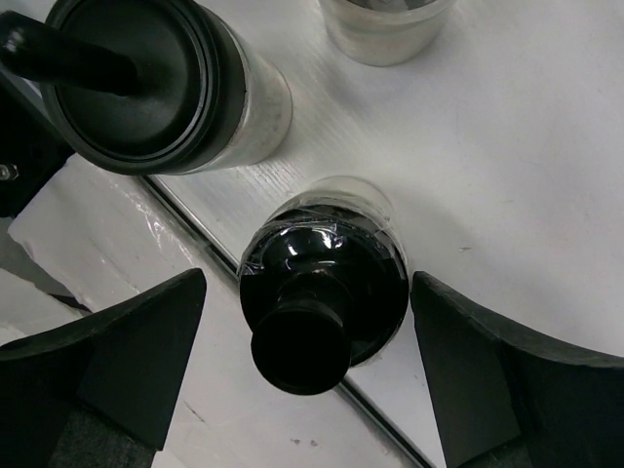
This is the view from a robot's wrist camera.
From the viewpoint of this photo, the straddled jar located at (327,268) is 12 cm away.
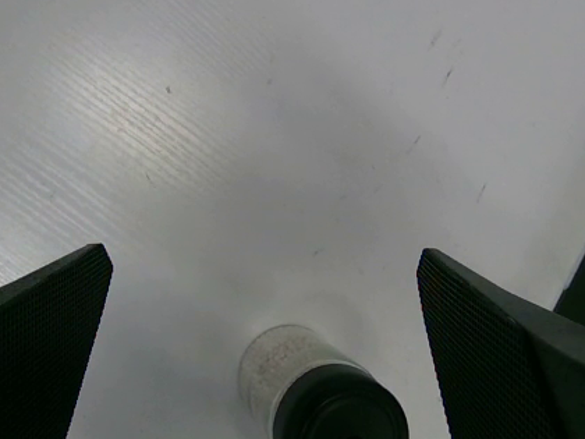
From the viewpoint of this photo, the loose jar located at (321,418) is 25 cm away.
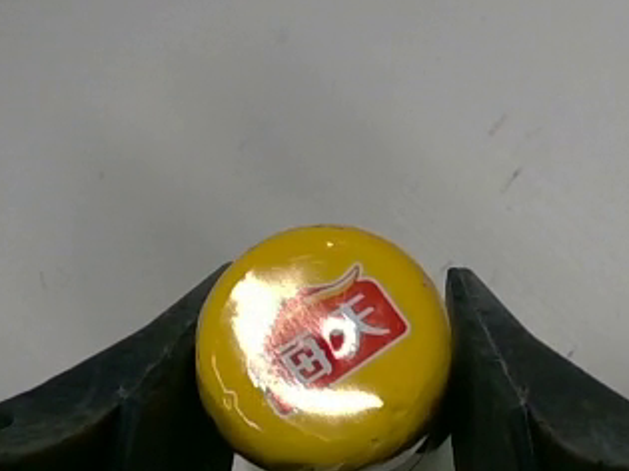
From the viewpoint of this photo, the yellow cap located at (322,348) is 10 cm away.
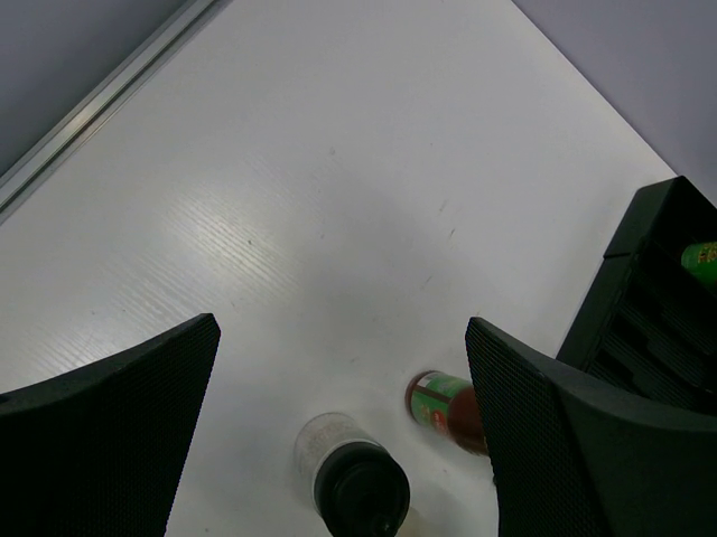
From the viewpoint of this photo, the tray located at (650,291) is 47 cm away.
